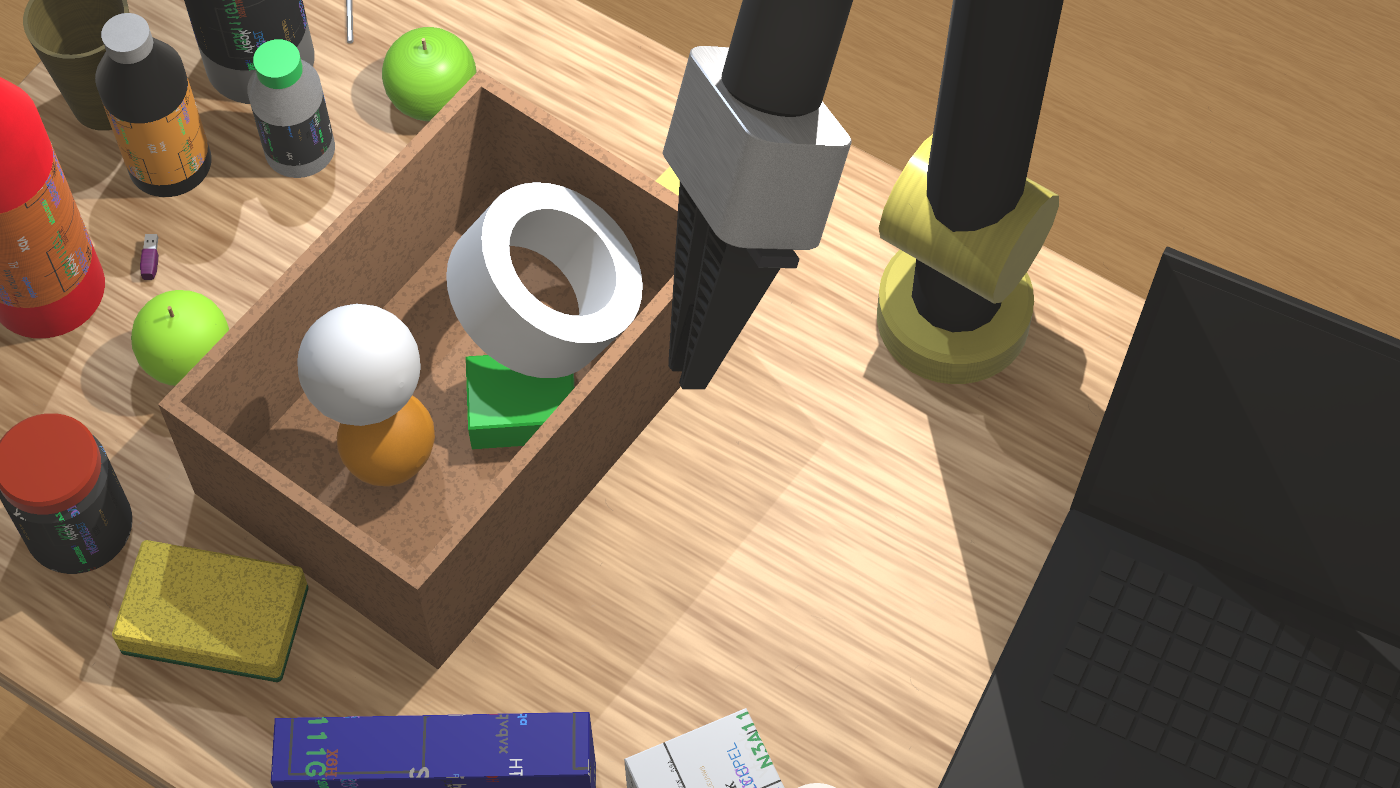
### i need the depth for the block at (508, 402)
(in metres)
1.62

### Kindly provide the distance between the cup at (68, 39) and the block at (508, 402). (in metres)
0.41

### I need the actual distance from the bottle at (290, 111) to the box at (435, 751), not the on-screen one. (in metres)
0.46

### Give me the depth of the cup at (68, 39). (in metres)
1.74

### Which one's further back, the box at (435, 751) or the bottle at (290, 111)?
bottle

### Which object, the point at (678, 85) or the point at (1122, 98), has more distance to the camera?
point at (1122, 98)

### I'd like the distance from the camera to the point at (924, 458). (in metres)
1.64

